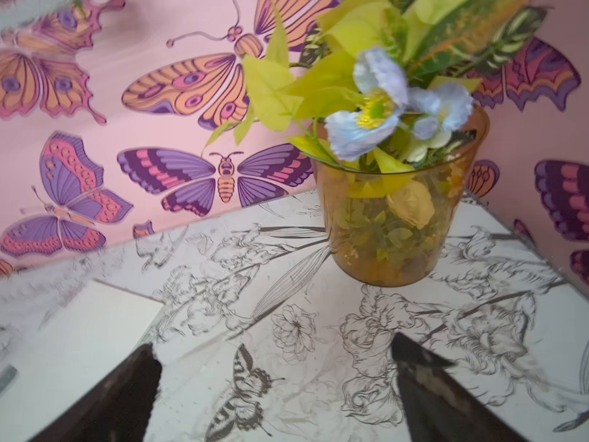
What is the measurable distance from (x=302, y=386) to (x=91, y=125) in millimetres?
469

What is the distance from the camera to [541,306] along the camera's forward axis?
27.6 cm

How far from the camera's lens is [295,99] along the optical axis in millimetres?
214

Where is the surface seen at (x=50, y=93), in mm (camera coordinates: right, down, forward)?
(-366, -178, 339)

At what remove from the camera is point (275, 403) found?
0.828ft

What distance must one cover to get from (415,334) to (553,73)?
1.002 ft

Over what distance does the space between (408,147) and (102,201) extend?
1.733 feet

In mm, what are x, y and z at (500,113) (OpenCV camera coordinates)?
(284, -140, 366)

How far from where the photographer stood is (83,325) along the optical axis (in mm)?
353

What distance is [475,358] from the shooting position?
9.99 inches

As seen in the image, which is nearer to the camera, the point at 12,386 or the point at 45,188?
the point at 12,386

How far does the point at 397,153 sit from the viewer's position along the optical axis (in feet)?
0.718

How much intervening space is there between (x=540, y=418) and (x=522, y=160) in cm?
28.2

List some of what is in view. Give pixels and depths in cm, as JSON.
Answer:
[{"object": "vase", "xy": [386, 229], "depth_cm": 26.6}]

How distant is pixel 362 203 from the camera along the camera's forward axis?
24.4 cm

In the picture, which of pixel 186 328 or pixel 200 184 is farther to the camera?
pixel 200 184

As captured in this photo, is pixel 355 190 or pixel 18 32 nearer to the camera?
pixel 355 190

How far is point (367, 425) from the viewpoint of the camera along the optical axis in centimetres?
23.1
